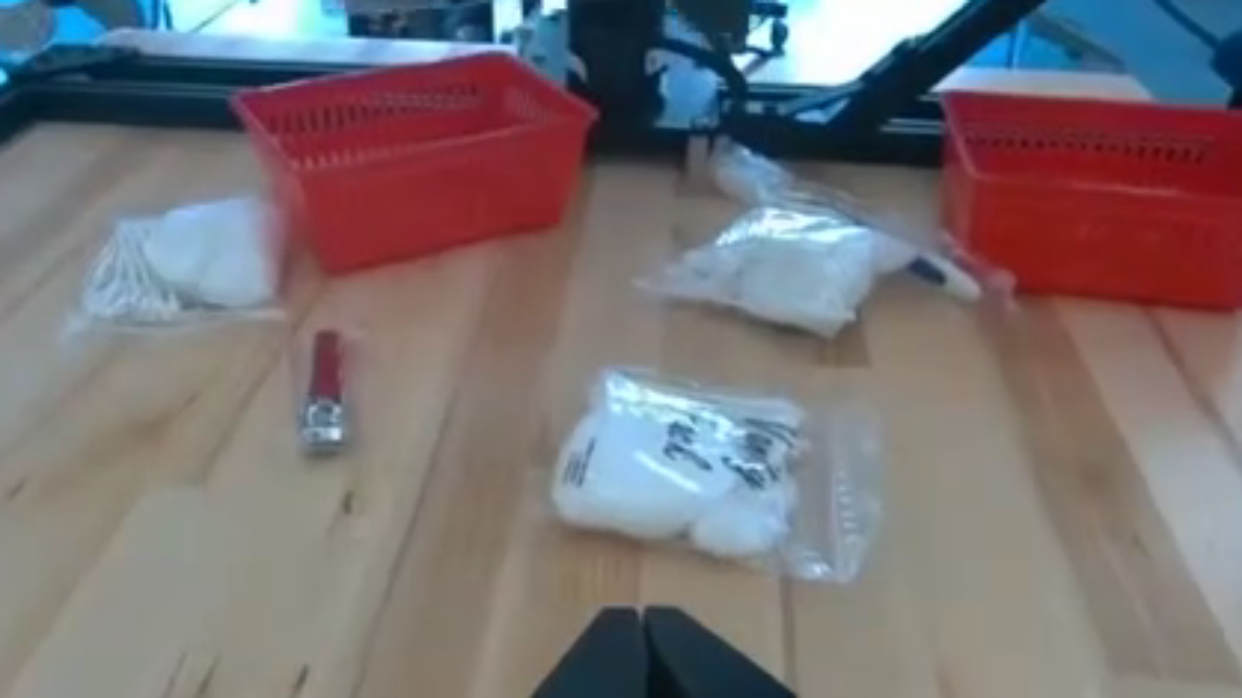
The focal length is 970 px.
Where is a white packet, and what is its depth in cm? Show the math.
Location: (726, 470)
Endpoints: (566, 443), (875, 505)
Apparent span = sqrt((875 - 566)^2 + (505 - 443)^2) = 315 px
True span: about 10.9 cm
Distance from the camera = focal length * true span / apparent span = 970 * 10.9 / 315 = 33.6 cm
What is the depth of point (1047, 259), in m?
0.43
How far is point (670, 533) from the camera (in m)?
0.31
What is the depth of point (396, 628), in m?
0.29
